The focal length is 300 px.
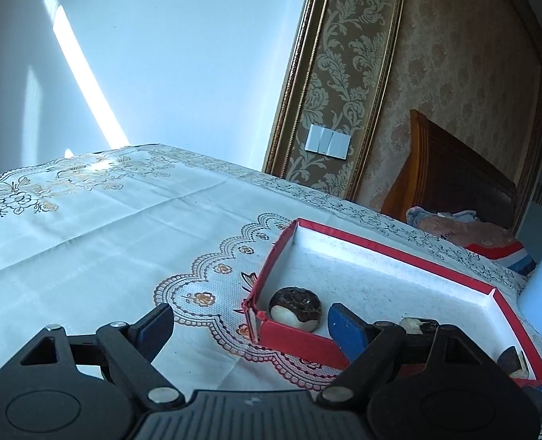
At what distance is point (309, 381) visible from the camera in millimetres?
181

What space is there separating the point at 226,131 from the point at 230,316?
75.3cm

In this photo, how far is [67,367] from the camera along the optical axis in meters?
0.056

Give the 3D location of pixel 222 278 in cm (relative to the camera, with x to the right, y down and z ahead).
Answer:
(-4.5, 5.4, 26.8)

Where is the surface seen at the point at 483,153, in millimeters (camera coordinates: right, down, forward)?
(1415, -459, 1563)

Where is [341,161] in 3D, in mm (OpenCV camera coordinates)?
(258, -214, 1045)

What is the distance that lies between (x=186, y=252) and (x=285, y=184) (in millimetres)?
392

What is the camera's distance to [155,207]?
14.52 inches

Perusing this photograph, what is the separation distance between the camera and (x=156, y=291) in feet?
0.737

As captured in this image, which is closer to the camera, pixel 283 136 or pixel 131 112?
pixel 131 112

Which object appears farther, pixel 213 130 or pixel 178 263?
pixel 213 130

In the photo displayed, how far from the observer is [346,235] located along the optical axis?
0.359m

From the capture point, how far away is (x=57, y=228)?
25.8cm

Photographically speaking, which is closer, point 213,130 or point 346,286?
point 346,286

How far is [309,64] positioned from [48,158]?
0.854m

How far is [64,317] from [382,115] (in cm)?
121.5

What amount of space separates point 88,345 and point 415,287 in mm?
361

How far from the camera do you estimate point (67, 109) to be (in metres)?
0.671

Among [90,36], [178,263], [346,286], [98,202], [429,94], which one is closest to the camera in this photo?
[178,263]

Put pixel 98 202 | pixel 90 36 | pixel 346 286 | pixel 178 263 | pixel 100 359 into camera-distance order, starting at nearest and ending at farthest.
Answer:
pixel 100 359, pixel 178 263, pixel 346 286, pixel 98 202, pixel 90 36

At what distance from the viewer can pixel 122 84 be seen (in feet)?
2.344

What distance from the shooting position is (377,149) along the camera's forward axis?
115.7 cm

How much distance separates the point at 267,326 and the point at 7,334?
0.182m
